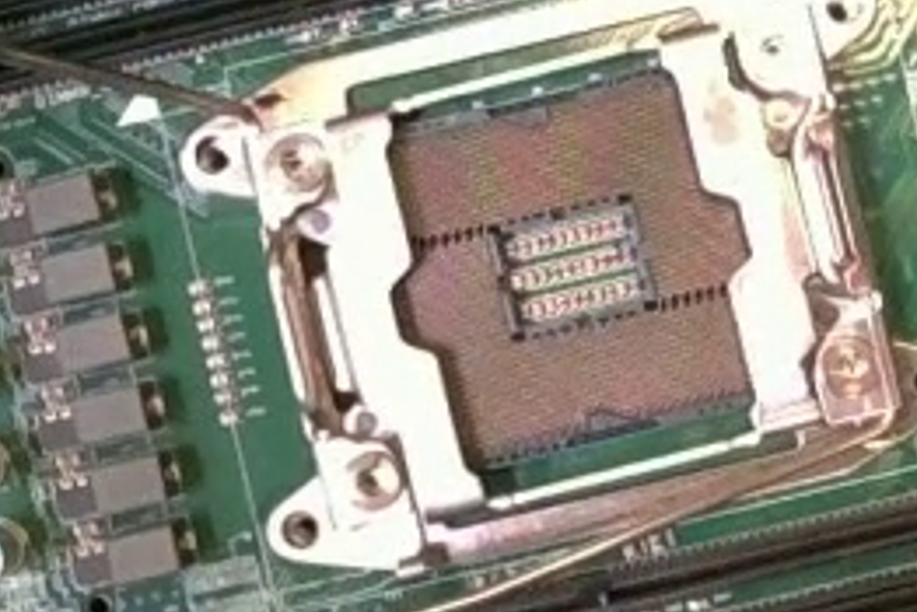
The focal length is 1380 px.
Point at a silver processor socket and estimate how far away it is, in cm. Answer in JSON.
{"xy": [582, 264], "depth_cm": 20.2}
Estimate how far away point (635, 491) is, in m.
0.201
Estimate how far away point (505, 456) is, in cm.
20.1
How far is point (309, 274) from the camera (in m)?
0.202
